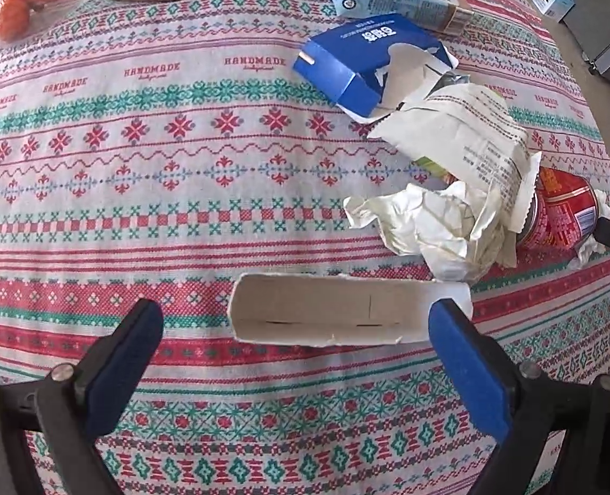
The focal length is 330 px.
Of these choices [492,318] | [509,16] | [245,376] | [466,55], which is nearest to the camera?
[245,376]

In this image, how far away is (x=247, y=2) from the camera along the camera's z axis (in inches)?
7.76

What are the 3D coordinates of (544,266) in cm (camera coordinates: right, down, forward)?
(17.9, 2.0, 19.8)

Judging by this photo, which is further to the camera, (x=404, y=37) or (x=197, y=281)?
(x=404, y=37)

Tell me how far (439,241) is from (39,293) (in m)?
0.213

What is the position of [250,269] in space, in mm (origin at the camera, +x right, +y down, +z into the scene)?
(-27, 11, 164)

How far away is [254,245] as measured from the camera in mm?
166

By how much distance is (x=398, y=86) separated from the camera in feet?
0.588

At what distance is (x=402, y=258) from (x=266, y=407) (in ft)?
0.359

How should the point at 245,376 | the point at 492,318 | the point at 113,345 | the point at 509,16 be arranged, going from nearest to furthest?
the point at 113,345 → the point at 245,376 → the point at 492,318 → the point at 509,16

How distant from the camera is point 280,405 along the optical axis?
5.98 inches

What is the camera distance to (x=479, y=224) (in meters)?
0.131

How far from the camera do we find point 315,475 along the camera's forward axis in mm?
144

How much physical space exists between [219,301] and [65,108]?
0.169 metres

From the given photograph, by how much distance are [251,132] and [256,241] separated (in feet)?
0.208

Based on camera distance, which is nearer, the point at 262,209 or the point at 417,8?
the point at 262,209

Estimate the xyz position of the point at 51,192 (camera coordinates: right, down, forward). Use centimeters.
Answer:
(-15.4, -2.9, 15.4)

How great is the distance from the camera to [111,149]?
0.165 m

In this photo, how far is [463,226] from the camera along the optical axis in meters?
0.131

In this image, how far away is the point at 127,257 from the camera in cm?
15.5

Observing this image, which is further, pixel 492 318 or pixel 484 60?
pixel 484 60

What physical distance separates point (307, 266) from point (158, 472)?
143 mm

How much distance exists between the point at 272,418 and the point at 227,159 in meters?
0.139
